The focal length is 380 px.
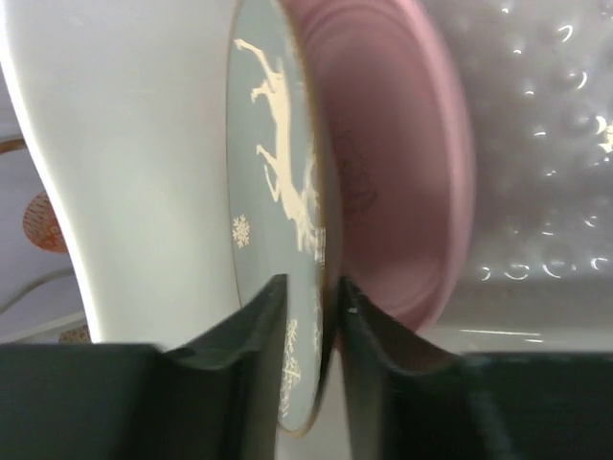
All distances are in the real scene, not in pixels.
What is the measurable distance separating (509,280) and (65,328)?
0.41 meters

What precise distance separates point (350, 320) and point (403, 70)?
101 millimetres

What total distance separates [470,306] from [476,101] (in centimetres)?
9.4

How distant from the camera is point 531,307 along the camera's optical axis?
16.4cm

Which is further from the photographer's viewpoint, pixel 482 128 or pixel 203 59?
pixel 203 59

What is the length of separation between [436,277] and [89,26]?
216mm

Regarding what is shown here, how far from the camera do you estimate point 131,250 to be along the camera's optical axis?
256 millimetres

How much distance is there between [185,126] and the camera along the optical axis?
259mm

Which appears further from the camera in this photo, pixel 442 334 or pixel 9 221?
pixel 9 221

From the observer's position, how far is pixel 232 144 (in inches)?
9.81

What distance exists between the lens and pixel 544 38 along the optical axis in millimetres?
137

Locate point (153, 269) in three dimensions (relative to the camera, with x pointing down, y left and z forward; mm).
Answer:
(24, 112, 262)

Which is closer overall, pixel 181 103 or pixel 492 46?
pixel 492 46

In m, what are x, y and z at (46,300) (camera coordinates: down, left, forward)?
(0.129, 0.537, 0.747)

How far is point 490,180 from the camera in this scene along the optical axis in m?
0.15

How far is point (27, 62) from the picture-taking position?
204mm

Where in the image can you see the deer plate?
(273, 192)

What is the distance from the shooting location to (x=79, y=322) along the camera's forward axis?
0.38m
